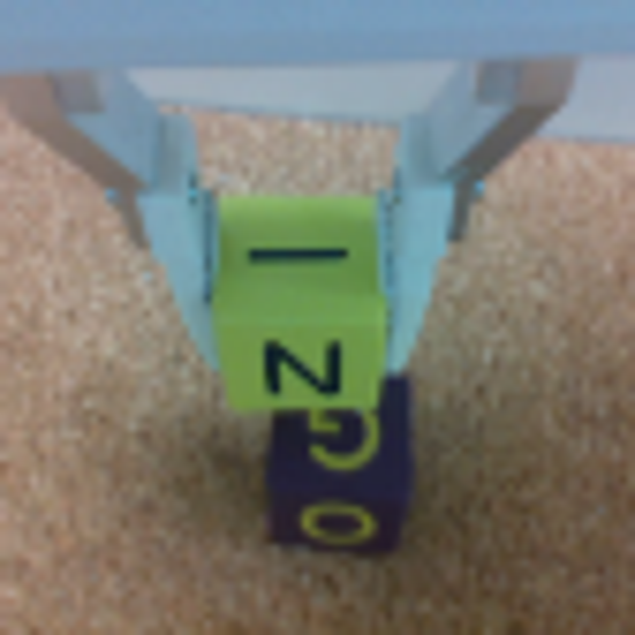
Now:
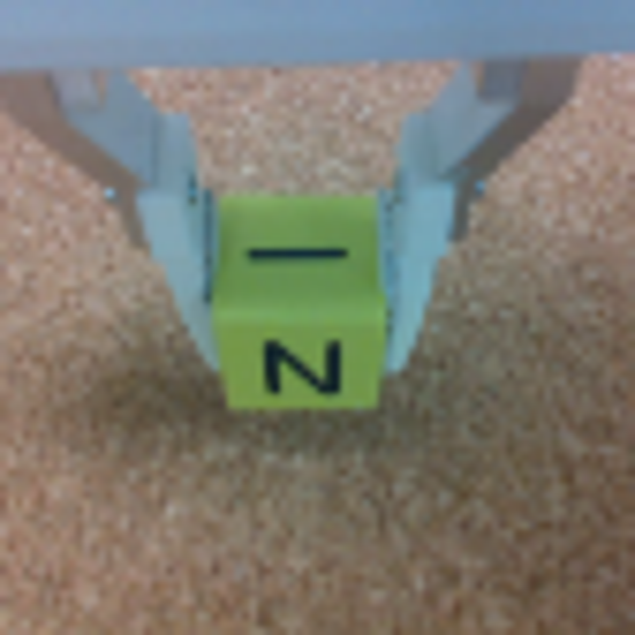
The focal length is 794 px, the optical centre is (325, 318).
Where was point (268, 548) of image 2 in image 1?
out of view
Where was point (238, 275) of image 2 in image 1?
moved
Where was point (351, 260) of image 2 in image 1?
moved
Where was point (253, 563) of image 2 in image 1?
out of view
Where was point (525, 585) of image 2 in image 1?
out of view
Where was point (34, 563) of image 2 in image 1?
out of view
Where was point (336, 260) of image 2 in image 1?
moved
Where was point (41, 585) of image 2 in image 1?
out of view
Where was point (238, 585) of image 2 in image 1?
out of view
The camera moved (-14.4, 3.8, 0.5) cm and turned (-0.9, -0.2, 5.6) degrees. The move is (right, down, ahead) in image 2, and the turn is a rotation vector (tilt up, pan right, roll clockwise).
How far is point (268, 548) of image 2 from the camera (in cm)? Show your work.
Match in image 1: out of view, so can't triangulate
Estimated depth ≈ 18.7 cm
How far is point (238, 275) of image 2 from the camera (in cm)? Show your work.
Match in image 1: it moved, so can't triangulate
Estimated depth ≈ 16.5 cm
